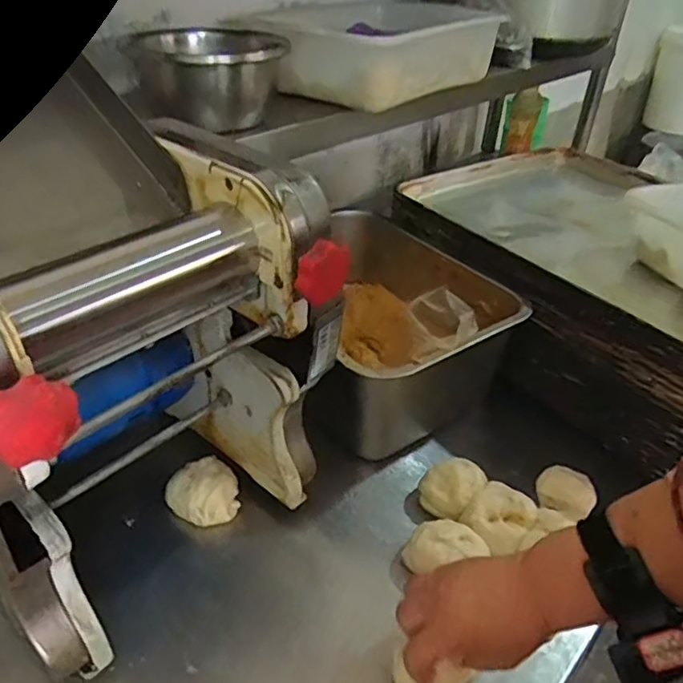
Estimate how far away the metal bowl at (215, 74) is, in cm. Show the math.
Endpoints: (120, 45), (289, 45)
True span ≈ 20.2 cm
Apparent span = 289 - 120 = 169 px
Focal length ≈ 600 px
Depth = focal length × true span / apparent span = 600 × 20.2 / 169 = 71.7 cm
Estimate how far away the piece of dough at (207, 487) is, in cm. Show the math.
Endpoints: (164, 491), (239, 491)
True span ≈ 7.7 cm
Apparent span = 239 - 164 = 75 px
Depth = focal length × true span / apparent span = 600 × 7.7 / 75 = 61.6 cm
